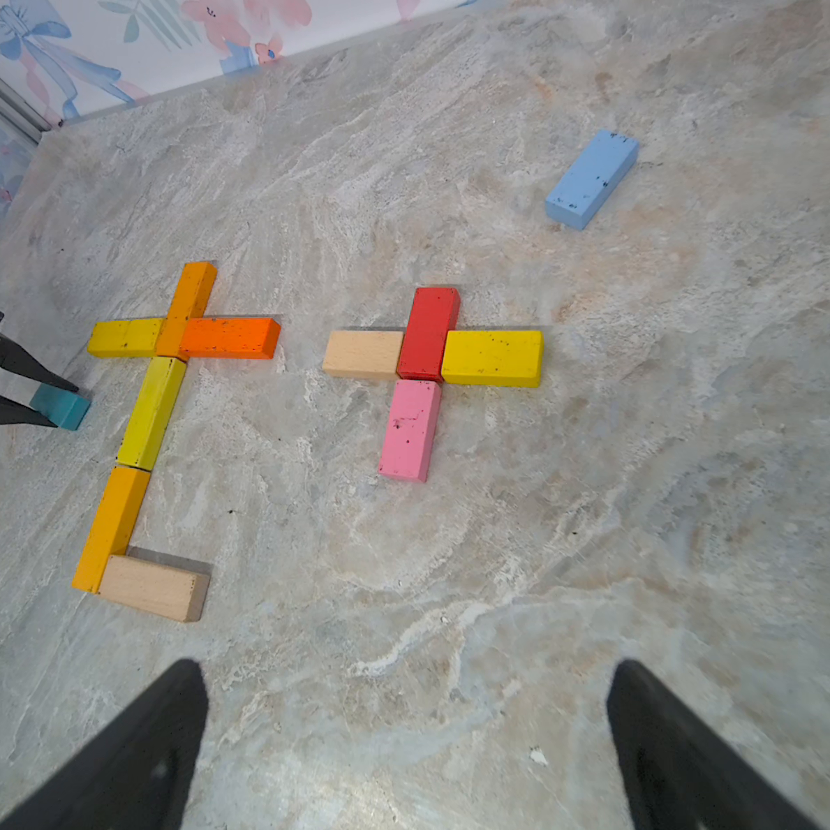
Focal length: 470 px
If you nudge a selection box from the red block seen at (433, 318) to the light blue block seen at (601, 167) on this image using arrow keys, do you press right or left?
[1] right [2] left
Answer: [1]
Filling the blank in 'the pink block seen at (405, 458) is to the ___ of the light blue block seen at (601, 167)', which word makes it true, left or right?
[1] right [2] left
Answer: [2]
